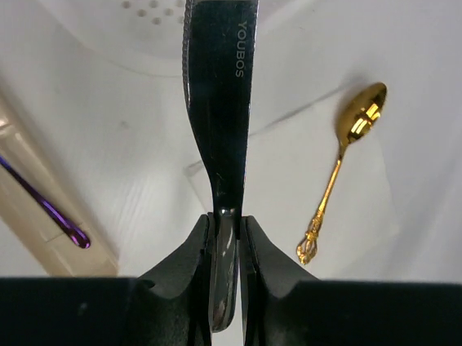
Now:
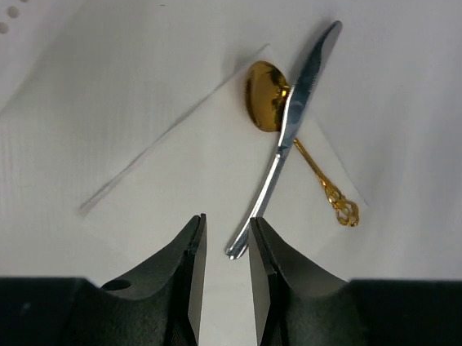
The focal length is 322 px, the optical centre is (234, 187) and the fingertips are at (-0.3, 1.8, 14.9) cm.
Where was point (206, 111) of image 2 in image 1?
[307, 114]
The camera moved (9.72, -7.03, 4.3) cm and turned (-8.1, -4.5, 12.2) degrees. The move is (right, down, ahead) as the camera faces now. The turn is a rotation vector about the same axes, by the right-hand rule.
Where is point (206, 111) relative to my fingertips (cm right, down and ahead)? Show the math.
Match in image 1: (307, 114)
Lens distortion: small
Without the rotation = (307, 114) rotated by (8.1, 4.5, -12.2) degrees = (315, 45)
Shift in x = 315 - 206 = 109 px
Pixels from centre = 315 - 234 = 81 px
Depth = (focal length · move right - pixels from centre · move ahead) / shift = (322 · 9.72 - 81 · 4.3) / 109 = (3129.84 - 348.3) / 109 = 2781.54 / 109 = 25.5 cm
Right of the camera = (x - centre x) · depth / focal length = (206 - 234) · 25.5 / 322 = -2.2 cm
Down from the camera = (y - centre y) · depth / focal length = (111 - 187) · 25.5 / 322 = -6.0 cm
Offset = (right, down, depth) - fingertips = (-2.2, -6.0, 25.5) - (-0.3, 1.8, 14.9) = (-1.9, -7.8, 10.6) cm
Between the fingers? no
